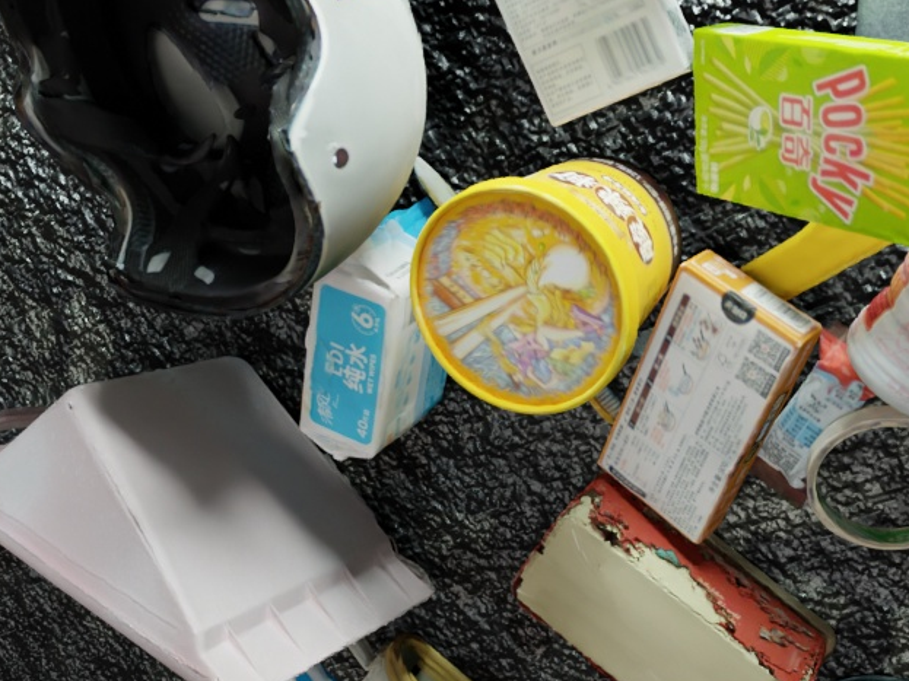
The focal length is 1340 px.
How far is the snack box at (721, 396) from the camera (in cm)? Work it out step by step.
Edges: (760, 283), (642, 501)
Physical size ≈ 13.2 cm
Size in pixels = √((760 - 642)² + (501 - 283)²) = 248 px
Depth = focal length × physical size / size in pixels = 1340 × 13.2 / 248 = 71.3 cm
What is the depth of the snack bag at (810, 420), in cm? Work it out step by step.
Edges: (845, 328), (763, 482)
Physical size ≈ 9.2 cm
Size in pixels = √((845 - 763)² + (482 - 328)²) = 174 px
Depth = focal length × physical size / size in pixels = 1340 × 9.2 / 174 = 70.9 cm
